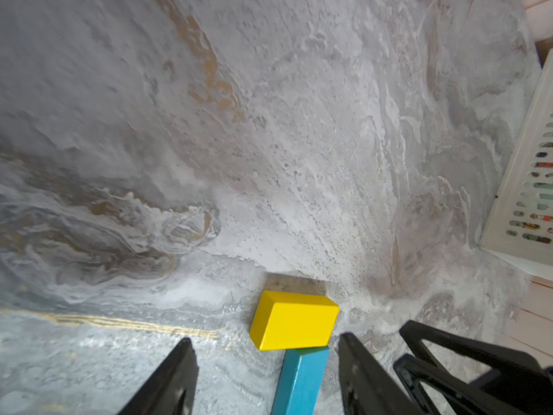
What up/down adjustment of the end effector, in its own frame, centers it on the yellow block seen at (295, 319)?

You'd move 3.5cm down.

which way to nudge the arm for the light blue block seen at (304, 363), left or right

The answer is right.

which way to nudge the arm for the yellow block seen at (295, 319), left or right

The answer is right.

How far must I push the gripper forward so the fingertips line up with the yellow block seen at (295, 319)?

Around 4.1cm to go.

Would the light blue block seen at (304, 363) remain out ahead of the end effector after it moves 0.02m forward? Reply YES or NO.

YES.

